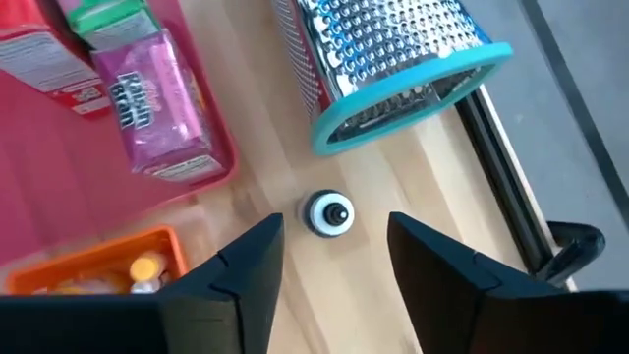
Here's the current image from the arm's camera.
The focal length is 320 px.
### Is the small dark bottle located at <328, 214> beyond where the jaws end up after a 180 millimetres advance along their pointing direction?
No

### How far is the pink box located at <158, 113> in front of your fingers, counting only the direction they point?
7.1 centimetres

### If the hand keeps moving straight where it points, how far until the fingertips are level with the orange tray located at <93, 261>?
10.1 centimetres

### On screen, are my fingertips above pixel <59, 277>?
Yes

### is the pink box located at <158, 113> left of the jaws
Yes

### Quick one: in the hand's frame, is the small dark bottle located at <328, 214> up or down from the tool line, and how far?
Down by 3.9 centimetres

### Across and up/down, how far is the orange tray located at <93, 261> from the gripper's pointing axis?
Left by 17.3 centimetres, down by 8.7 centimetres

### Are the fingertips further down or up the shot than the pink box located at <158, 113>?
Down

